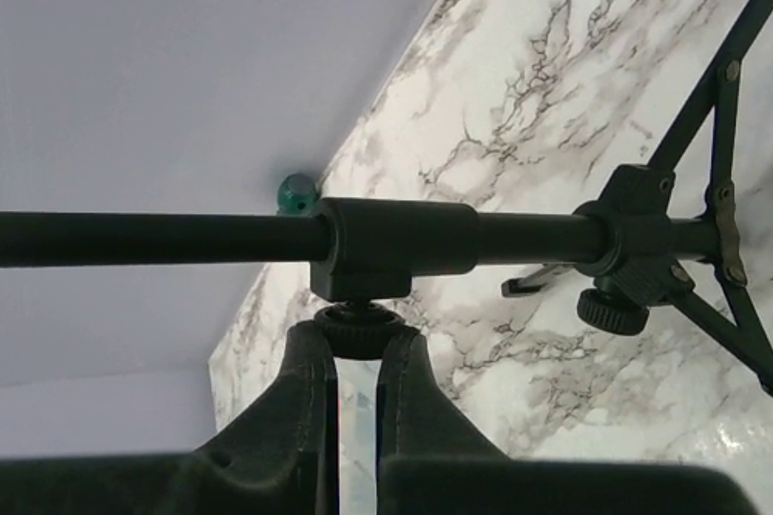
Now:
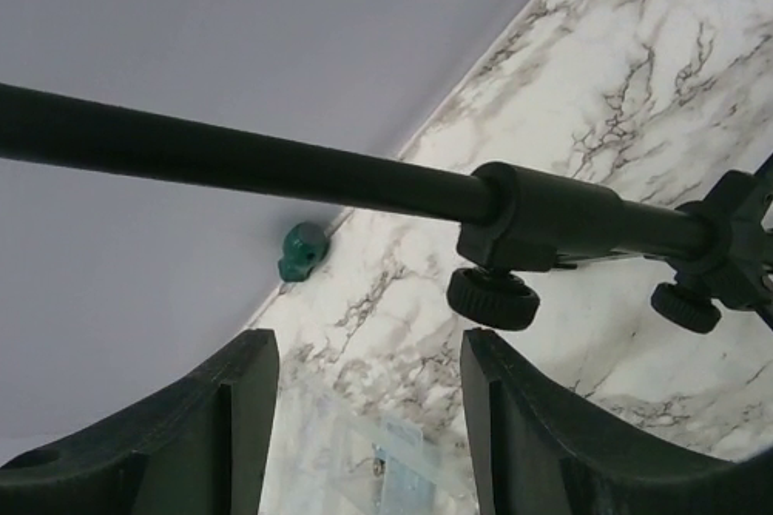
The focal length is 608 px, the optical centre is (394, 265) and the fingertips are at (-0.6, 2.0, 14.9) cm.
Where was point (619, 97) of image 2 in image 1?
[543, 41]
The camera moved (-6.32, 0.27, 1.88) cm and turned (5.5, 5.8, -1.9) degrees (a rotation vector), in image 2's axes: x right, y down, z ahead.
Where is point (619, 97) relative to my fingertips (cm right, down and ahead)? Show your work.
Same point in image 1: (543, 41)
Lens distortion: small
With the camera's turn undone = (543, 41) rotated by (-5.5, -5.8, 1.9) degrees = (482, 113)
Disparity in x = 482 − 619 = -137 px
Pixels from centre = 482 − 394 = 88 px
Depth = (focal length × move right − pixels from centre × move ahead) / disparity = (608 × (-6.32) − 88 × 1.88) / (-137) = (-3842.56 − 165.44) / (-137) = -4008 / (-137) = 29.3 cm
Right of the camera = (x − centre x) × depth / focal length = (619 − 394) × 29.3 / 608 = 10.8 cm
Down from the camera = (y − centre y) × depth / focal length = (97 − 265) × 29.3 / 608 = -8.1 cm
From the fingertips = (right, down, depth) − fingertips = (10.8, -8.1, 29.3) − (-0.6, 2.0, 14.9) = (11.4, -10.1, 14.4) cm
Is that point where the fingertips would close? no
